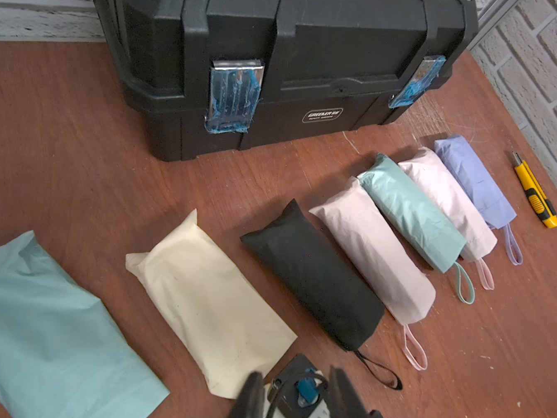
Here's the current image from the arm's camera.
(1) How far left or right of the fingertips is the flat cream sleeve @ 209,296? Answer in a sentence.
Solution: It comes to 8.8 centimetres to the left.
(2) Does the TCP fall short of the flat cream sleeve @ 209,296 after 7 centimetres along its heading? Write 1 for yes and 0 for no.
Solution: 1
